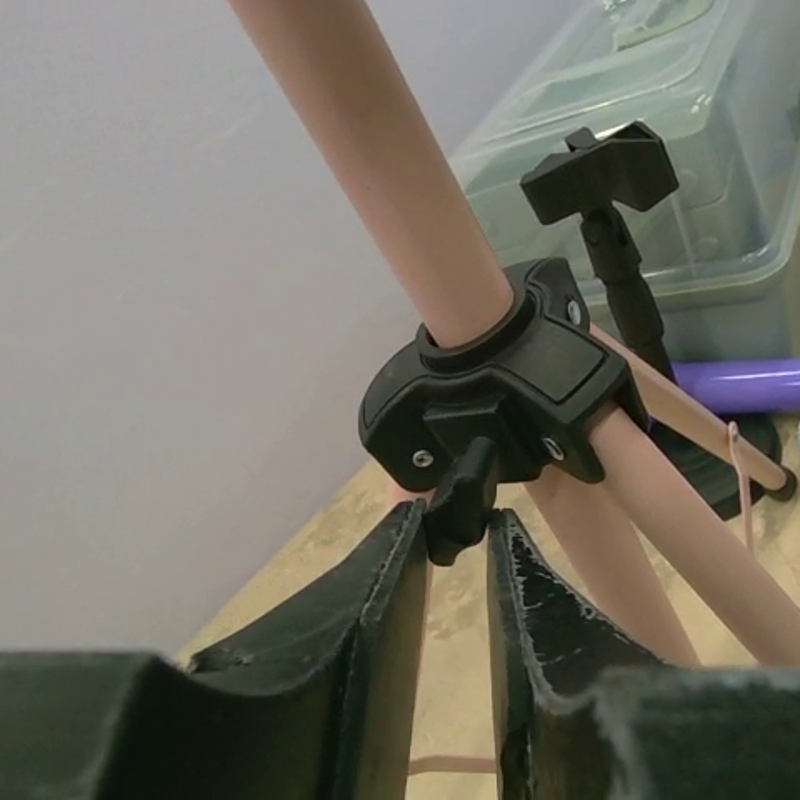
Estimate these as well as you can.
Direction to move the gripper sideways, toward the purple microphone: right.
Vertical direction in the photo, the purple microphone to the plastic box at (x=705, y=67): up.
To reach the horizontal middle of the picture, the plastic box at (x=705, y=67) must slide left.
